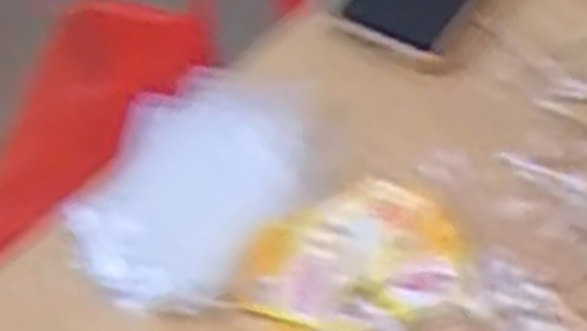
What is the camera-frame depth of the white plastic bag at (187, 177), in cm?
56.6
